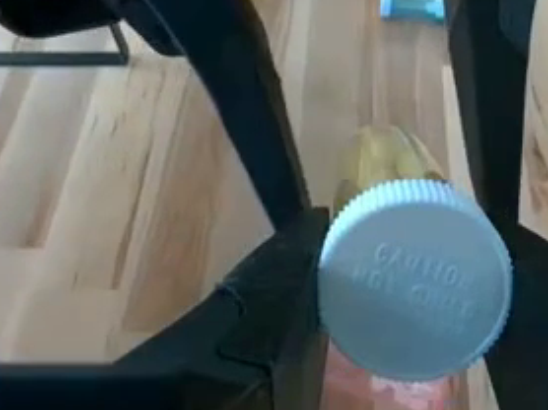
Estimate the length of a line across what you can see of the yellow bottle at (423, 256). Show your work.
True size ≈ 2.4 cm
Opposite edges: (322, 256), (507, 256)
Apparent size = 507 − 322 = 185 px
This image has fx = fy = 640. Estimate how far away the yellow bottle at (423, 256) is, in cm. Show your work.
Distance = focal length × true size ÷ apparent size = 640 × 2.4 ÷ 185 = 8.3 cm
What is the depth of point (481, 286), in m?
0.082
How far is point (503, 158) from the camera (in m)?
0.139
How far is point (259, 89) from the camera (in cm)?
13.8
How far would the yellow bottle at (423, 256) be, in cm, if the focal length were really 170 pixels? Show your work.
Distance = focal length × true size ÷ apparent size = 170 × 2.4 ÷ 185 = 2.2 cm
